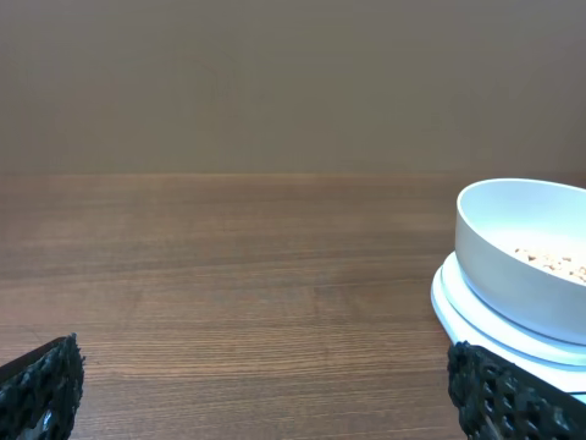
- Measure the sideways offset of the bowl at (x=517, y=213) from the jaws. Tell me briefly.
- Roughly 0.23 m to the right.
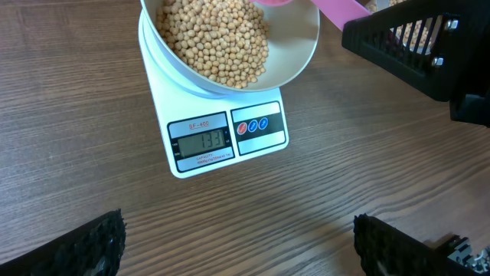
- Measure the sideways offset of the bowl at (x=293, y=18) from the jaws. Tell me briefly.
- Roughly 0.05 m to the right.
